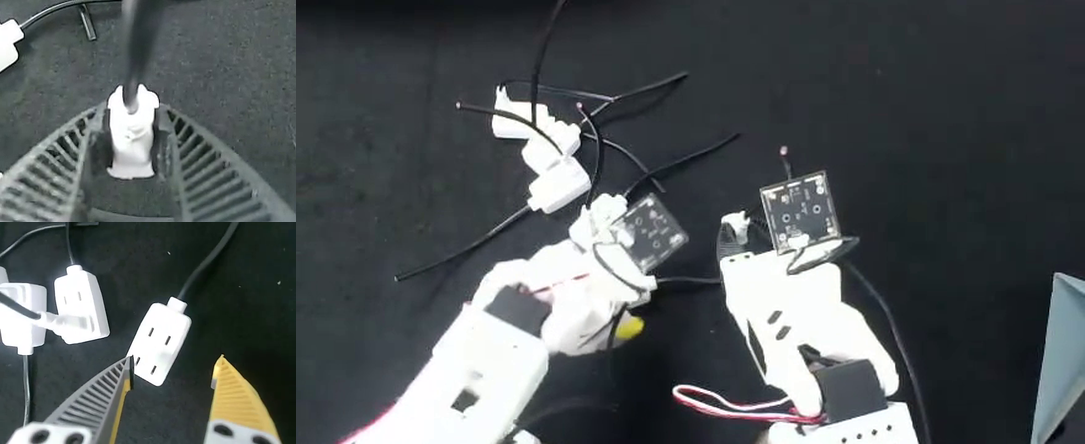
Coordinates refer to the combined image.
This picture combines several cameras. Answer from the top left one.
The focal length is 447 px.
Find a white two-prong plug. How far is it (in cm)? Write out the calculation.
Location: (129, 143)
Endpoints: (111, 131), (152, 131)
Apparent size = 152 - 111 = 41 px
Physical size ≈ 1.1 cm
Distance = focal length · physical size / apparent size = 447 · 1.1 / 41 = 12.0 cm
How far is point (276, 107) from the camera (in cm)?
22.1
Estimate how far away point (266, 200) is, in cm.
9.0
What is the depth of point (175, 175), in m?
0.10
